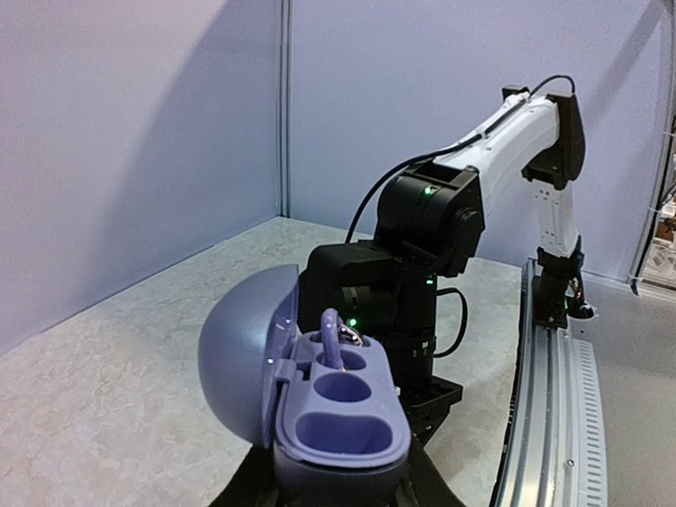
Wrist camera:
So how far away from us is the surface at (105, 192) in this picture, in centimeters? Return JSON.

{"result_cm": 58.3}

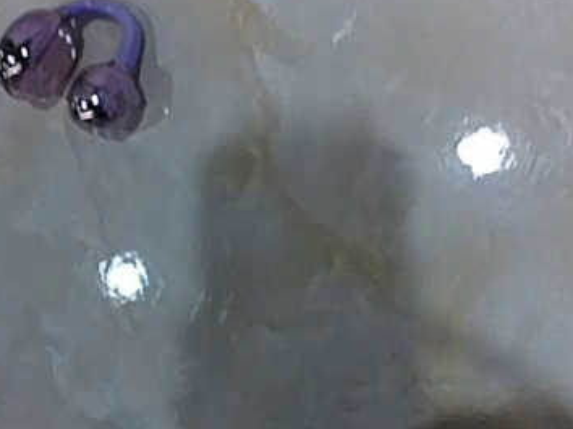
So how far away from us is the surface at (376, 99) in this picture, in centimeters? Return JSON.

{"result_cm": 9.4}

